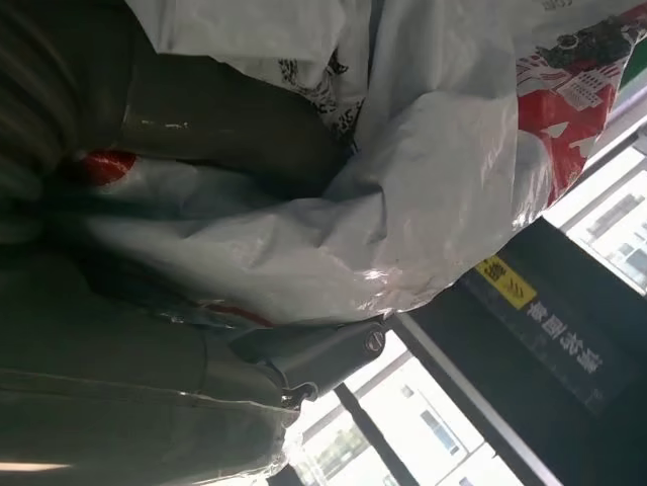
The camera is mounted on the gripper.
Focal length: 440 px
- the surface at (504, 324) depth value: 31.7 centimetres.
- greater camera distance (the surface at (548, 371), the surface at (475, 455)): The surface at (475, 455).
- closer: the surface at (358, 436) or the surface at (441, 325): The surface at (441, 325).
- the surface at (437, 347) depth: 32.1 centimetres.
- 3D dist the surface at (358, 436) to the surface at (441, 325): 252.7 centimetres.
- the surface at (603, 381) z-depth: 28.3 centimetres.
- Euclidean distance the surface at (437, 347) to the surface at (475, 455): 248.9 centimetres.
